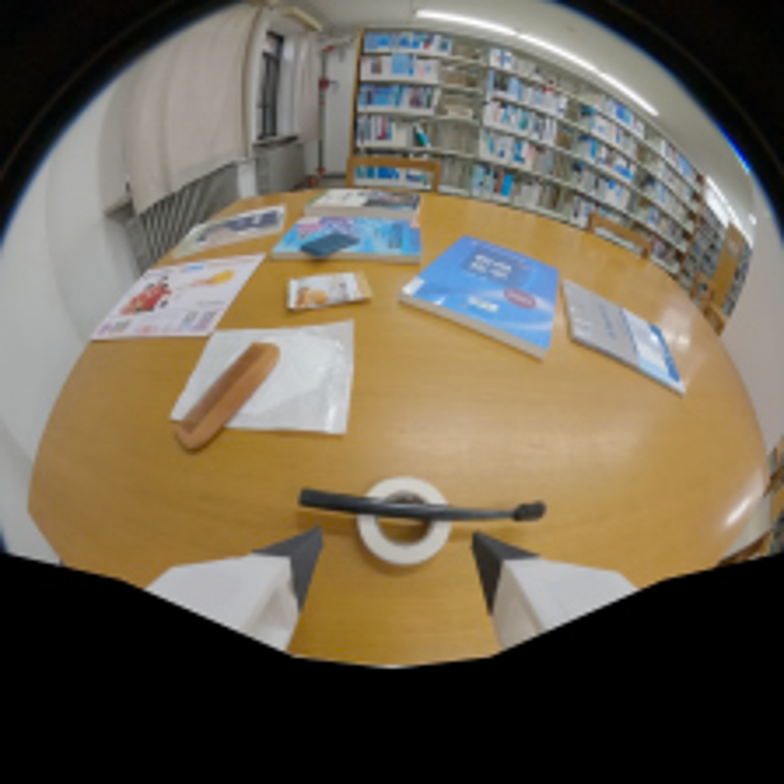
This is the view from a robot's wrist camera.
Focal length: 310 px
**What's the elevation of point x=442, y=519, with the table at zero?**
0.7 inches.

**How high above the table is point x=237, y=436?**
0.0 inches.

